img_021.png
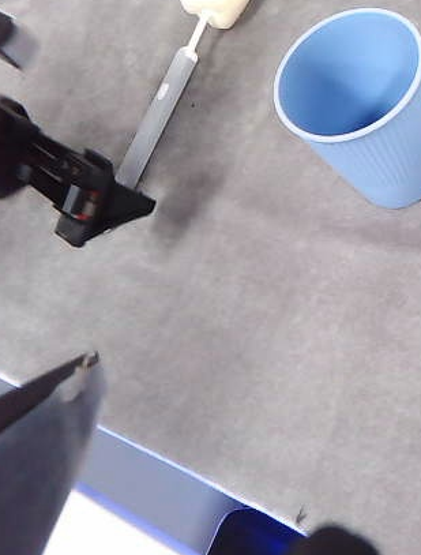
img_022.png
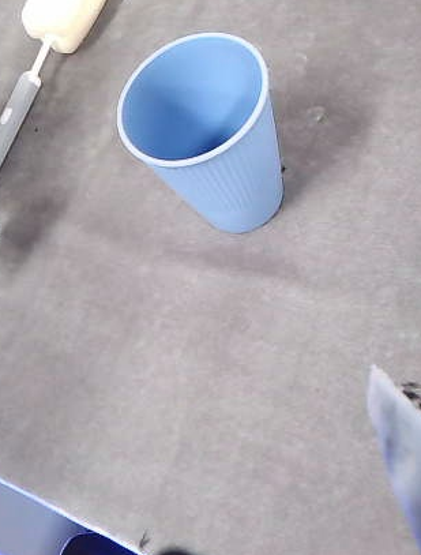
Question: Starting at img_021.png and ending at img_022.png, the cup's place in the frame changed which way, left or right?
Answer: left

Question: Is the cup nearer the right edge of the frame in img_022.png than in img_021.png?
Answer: no

